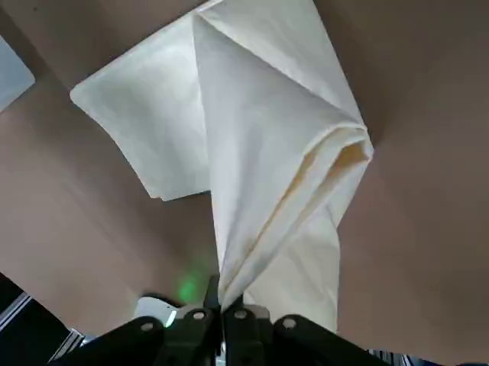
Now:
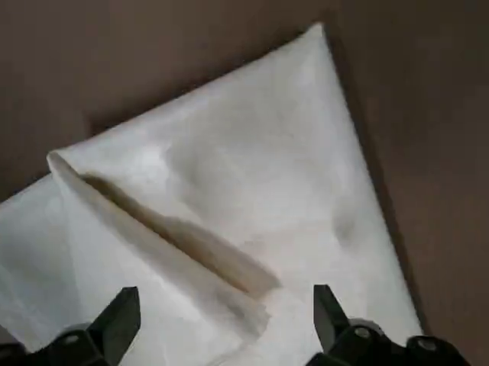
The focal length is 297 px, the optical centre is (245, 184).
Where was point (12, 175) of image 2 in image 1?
[129, 37]
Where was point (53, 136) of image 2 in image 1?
[153, 12]
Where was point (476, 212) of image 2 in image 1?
[374, 57]
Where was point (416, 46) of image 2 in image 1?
out of view
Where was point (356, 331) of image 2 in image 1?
on the gripper
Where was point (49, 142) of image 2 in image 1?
[150, 15]
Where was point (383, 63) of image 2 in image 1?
out of view
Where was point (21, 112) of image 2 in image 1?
out of view
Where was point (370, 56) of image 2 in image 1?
out of view
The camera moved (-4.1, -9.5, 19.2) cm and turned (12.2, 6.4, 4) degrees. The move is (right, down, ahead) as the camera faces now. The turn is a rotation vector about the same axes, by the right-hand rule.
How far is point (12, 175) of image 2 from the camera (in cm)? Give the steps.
Same point in image 1: (129, 37)
Lens distortion: small
With the camera's turn undone = (129, 37) rotated by (-12.2, -6.4, -4) degrees = (92, 113)
Disparity in x = 92 − 12 = 80 px
Pixels from centre = 92 − 245 = -153 px
Depth = (focal length × move right − pixels from centre × move ahead) ÷ disparity = (297 × (-4.1) − (-153) × 19.2) ÷ 80 = (-1217.7 − (-2937.6)) ÷ 80 = 1719.9 ÷ 80 = 21.5 cm
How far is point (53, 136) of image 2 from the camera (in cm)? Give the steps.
Same point in image 1: (153, 12)
Lens distortion: small
With the camera's turn undone = (153, 12) rotated by (-12.2, -6.4, -4) degrees = (116, 90)
Disparity in x = 116 − 53 = 63 px
Pixels from centre = 116 − 245 = -129 px
Depth = (focal length × move right − pixels from centre × move ahead) ÷ disparity = (297 × (-4.1) − (-129) × 19.2) ÷ 63 = (-1217.7 − (-2476.8)) ÷ 63 = 1259.1 ÷ 63 = 20.0 cm
